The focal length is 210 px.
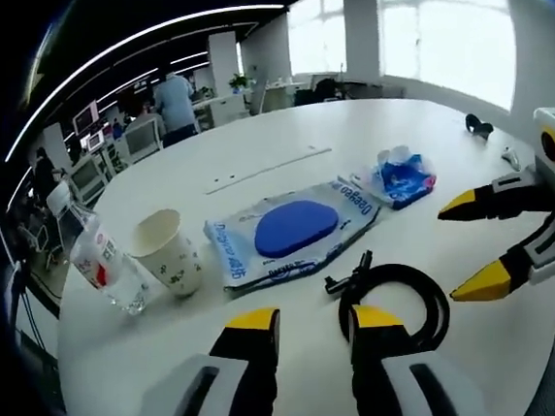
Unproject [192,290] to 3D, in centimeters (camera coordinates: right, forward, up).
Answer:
(-10.0, 20.7, -9.1)

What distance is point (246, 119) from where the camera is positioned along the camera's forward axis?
0.869m

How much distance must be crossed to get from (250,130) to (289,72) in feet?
13.568

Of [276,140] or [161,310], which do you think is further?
[276,140]

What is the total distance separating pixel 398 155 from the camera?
0.974ft

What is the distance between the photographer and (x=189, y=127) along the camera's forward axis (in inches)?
90.06

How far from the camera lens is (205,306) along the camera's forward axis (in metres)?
0.195

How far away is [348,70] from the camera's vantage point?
96.55 inches

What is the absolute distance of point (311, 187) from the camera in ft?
1.045

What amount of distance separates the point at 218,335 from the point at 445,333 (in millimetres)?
217

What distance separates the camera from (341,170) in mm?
370

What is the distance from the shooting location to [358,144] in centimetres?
46.6

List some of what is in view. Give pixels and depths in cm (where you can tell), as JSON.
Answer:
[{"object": "plastic bottle", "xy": [103, 265]}, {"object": "white counter", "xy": [268, 148], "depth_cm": 51.3}, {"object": "paper cup", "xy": [168, 250], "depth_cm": 16.8}, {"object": "blue-disc packet", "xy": [292, 231], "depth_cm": 24.7}]

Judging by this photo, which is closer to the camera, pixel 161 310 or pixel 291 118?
pixel 161 310

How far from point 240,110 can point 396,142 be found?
2806mm

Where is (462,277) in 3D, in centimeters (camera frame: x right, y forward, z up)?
(20.7, 15.1, -7.7)

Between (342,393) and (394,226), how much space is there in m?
0.210

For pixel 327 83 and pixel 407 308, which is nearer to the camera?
pixel 407 308
